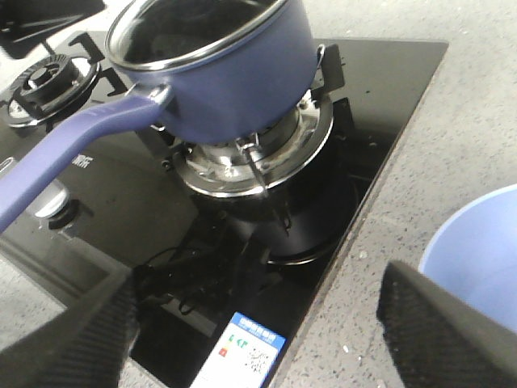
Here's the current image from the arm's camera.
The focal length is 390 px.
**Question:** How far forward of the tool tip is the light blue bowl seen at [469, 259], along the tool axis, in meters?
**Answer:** 0.104 m

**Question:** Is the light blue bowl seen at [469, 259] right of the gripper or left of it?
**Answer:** right

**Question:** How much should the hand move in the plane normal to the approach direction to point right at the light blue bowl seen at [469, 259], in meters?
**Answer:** right: 0.123 m, then down: 0.052 m

